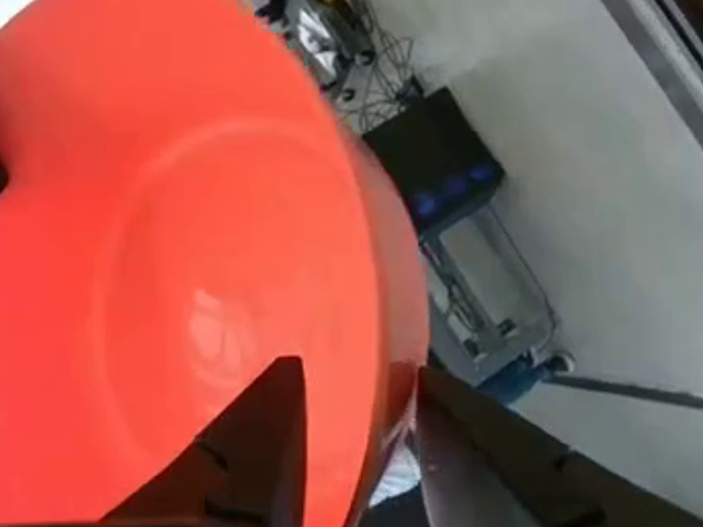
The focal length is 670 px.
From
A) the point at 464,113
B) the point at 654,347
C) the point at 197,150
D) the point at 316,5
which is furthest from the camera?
the point at 316,5

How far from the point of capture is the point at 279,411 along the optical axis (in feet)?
0.277

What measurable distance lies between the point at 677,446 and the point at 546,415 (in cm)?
124.5

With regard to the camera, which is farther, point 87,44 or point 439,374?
point 87,44

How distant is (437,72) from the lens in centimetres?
276.3

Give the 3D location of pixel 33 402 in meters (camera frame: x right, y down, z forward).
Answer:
(-0.087, 0.038, 0.176)

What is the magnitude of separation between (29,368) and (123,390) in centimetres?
2.6

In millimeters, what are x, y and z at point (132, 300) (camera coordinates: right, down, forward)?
(-62, 10, 183)

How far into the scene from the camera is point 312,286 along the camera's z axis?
159mm

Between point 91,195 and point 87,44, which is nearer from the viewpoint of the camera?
point 87,44

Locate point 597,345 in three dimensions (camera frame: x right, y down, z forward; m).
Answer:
(1.039, 0.350, 2.878)

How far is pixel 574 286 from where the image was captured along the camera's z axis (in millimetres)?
2765

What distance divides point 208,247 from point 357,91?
337.3 cm

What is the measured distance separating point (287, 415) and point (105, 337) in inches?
4.67

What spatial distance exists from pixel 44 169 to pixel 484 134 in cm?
266.5

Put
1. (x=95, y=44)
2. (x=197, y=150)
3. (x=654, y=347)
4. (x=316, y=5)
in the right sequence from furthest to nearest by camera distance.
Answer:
(x=316, y=5) > (x=654, y=347) > (x=197, y=150) > (x=95, y=44)

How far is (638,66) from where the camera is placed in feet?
5.825

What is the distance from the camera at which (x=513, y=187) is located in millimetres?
2759

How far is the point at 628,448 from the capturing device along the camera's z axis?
10.547 feet

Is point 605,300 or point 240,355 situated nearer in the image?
point 240,355

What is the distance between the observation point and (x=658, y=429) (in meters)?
2.830

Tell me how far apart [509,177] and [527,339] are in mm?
801

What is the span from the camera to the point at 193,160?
16.9 cm
